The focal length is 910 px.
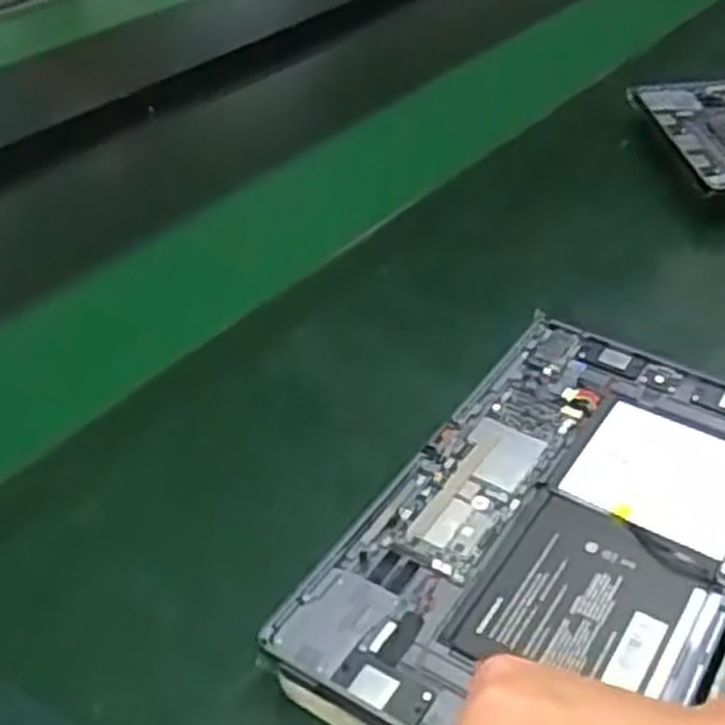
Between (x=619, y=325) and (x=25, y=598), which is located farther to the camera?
(x=619, y=325)

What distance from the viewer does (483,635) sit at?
15.07 inches

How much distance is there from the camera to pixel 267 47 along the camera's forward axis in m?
1.01

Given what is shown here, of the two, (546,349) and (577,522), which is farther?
(546,349)

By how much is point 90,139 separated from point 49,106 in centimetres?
54.9

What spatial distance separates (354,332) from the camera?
1.898ft

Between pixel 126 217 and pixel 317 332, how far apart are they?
18.71 inches

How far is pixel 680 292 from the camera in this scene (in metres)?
0.59

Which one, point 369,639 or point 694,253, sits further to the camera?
point 694,253

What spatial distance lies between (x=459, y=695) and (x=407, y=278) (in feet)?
1.03

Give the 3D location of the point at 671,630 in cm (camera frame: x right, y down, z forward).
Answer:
(13.1, 11.4, 37.3)

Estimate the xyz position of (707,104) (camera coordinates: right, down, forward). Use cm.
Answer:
(28.9, -21.6, 72.1)

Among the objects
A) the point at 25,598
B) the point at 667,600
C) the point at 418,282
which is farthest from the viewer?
the point at 418,282

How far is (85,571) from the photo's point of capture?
45.6cm

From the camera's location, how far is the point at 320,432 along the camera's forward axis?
1.719 feet

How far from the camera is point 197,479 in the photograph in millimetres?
500

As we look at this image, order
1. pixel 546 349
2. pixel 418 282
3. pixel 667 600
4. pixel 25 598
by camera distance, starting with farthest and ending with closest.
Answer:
pixel 418 282
pixel 546 349
pixel 25 598
pixel 667 600

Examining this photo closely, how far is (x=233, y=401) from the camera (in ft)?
1.78

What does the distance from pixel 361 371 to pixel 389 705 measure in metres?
0.23

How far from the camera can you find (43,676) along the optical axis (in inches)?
16.52

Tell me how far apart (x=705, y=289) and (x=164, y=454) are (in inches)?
14.05

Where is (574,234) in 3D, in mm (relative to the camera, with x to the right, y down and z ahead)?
(156, -94, 648)

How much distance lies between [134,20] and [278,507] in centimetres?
108.6
